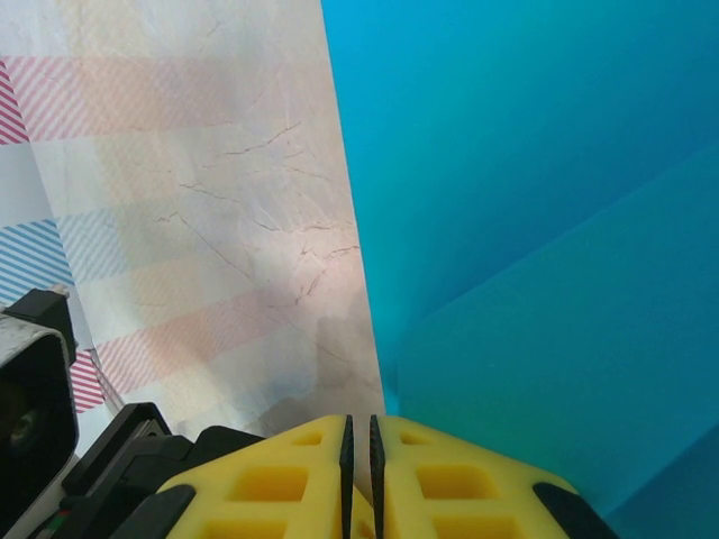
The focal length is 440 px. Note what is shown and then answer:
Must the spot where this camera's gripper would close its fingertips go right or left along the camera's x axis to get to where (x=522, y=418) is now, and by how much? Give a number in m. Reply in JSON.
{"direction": "right", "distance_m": 0.026}

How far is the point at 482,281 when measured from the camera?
75mm

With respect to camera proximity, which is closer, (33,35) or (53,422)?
(53,422)

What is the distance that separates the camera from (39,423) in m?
0.10

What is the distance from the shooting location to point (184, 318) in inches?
8.80

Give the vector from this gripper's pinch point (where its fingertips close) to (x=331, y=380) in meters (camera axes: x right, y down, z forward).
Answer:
(-0.008, -0.003, 0.039)

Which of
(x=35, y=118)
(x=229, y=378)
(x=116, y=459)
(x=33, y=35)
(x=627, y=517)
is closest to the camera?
(x=627, y=517)

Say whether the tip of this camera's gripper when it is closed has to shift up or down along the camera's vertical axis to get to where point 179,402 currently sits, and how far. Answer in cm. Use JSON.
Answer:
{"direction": "down", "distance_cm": 5.0}

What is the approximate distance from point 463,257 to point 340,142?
0.136ft

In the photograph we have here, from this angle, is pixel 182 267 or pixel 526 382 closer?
pixel 526 382

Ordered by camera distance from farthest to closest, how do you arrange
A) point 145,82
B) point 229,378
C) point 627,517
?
point 229,378
point 145,82
point 627,517

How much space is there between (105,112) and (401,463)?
0.769ft

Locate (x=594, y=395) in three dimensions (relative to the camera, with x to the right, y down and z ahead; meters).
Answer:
(0.034, 0.018, 0.062)

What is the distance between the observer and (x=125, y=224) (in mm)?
256

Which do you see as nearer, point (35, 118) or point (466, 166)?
point (466, 166)

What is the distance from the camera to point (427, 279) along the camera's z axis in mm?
84

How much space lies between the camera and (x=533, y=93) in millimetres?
61

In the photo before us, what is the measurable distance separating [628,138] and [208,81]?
0.12 metres

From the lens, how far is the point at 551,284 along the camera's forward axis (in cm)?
6.5

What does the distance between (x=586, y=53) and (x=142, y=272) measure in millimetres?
258

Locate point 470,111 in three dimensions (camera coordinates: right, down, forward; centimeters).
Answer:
(1.8, -2.5, 6.8)

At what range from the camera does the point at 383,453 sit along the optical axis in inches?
2.89

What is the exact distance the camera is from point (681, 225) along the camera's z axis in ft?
0.17

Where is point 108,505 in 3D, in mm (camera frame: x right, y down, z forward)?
(-66, 63, 118)

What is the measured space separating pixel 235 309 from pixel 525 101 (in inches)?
5.35

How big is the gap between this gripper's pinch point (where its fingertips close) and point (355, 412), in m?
0.04

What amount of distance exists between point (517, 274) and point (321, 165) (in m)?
0.06
